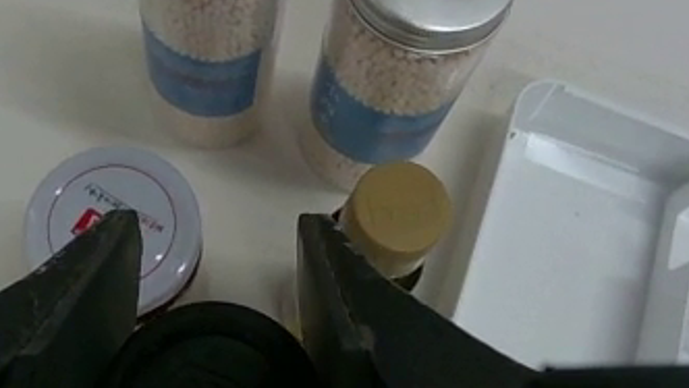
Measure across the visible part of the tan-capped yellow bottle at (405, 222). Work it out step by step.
Physical span ≈ 2.8 cm
Endpoints: (361, 178), (433, 250)
Span in the image = √((433 - 361)² + (250 - 178)²) = 102 px
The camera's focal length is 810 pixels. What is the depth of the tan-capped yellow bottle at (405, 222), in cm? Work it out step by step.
Distance = focal length × physical span / span in the image = 810 × 2.8 / 102 = 22.2 cm
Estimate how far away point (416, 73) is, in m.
0.278
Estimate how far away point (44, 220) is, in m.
0.278
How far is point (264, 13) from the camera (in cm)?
29.8
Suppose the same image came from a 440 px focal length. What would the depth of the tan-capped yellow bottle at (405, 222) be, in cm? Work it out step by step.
Distance = focal length × physical span / span in the image = 440 × 2.8 / 102 = 12.1 cm
